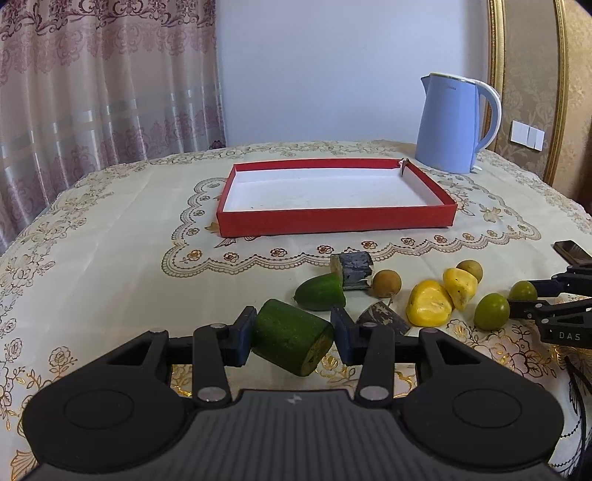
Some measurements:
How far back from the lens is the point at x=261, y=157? about 592 mm
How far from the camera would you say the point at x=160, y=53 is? about 811 mm
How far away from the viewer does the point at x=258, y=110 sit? about 1247 mm
